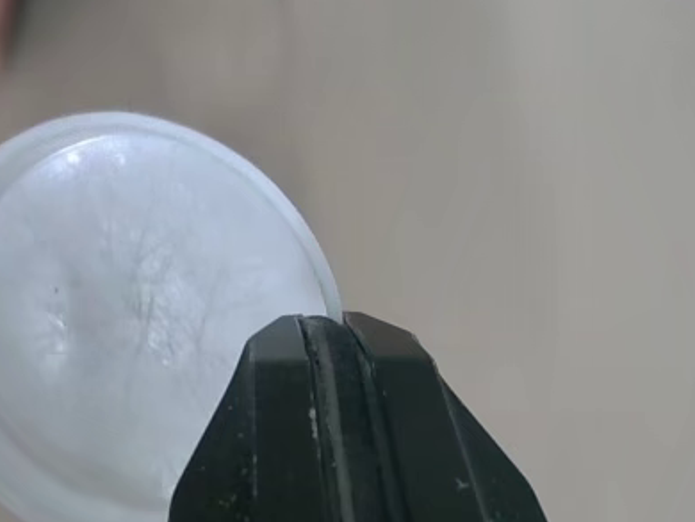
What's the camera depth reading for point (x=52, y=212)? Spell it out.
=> twelve centimetres
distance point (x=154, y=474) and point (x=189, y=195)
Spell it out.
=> five centimetres
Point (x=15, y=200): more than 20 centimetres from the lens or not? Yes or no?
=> no
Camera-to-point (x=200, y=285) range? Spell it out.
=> twelve centimetres
